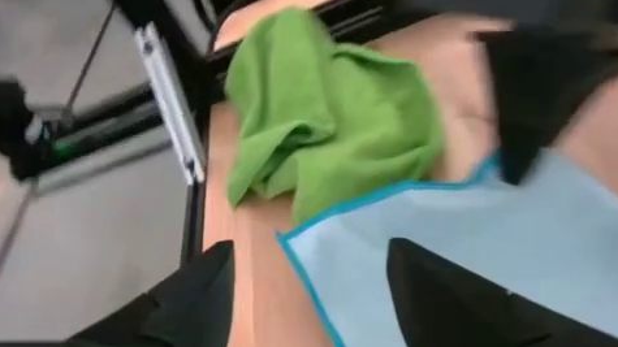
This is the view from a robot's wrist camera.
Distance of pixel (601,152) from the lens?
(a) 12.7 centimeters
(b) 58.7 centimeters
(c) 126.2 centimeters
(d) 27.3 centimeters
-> d
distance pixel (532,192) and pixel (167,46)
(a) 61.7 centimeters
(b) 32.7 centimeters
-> b
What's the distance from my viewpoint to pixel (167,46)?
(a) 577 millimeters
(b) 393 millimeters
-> b
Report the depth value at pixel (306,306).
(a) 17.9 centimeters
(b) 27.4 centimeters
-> b
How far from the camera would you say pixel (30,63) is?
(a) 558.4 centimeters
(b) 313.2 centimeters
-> b
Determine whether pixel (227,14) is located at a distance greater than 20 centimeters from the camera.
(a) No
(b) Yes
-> b
